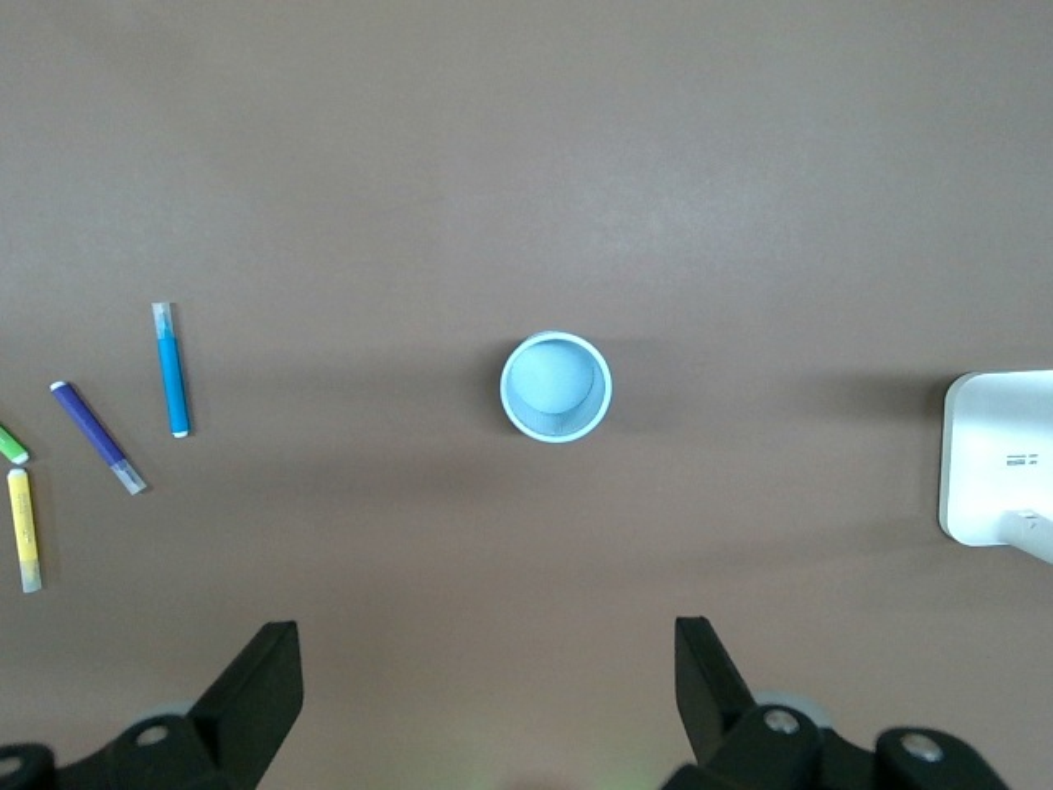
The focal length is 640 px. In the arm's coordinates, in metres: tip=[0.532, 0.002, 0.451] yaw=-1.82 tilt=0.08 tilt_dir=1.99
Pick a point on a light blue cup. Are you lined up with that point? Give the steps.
Light blue cup: at (556, 385)
Spot straight below the gripper: (543, 382)
Error right in the picture ≈ 0.012 m
Error up in the picture ≈ -0.003 m
Picture right, in the arm's axes = (cos(yaw), sin(yaw)) = (cos(-1.82), sin(-1.82)) = (-0.247, -0.969)
Picture up, in the arm's axes = (-sin(yaw), cos(yaw)) = (0.969, -0.247)
Move = error right × picture right + error up × picture up = 0.012 × (-0.247, -0.969) + (-0.003) × (0.969, -0.247) = (-0.006, -0.011) m
Goal = tip + move = (0.532, 0.002) + (-0.006, -0.011) = (0.526, -0.009) m
Length of the move = √((-0.006)² + (-0.011)²) = 0.013 m
Lined up (within 0.02 m)? 0.013 < 0.02, so yes
